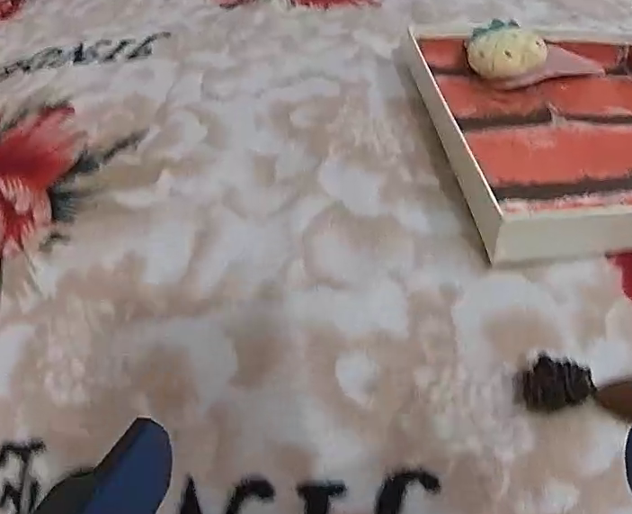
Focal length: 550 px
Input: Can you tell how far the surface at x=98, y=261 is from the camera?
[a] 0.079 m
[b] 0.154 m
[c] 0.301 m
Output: [c]
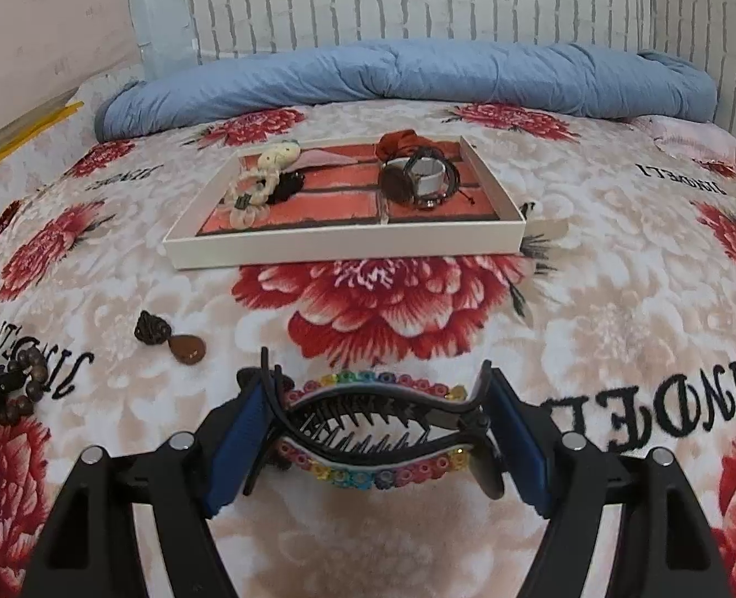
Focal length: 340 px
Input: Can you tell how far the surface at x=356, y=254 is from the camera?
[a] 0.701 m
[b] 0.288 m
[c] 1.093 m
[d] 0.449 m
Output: [b]
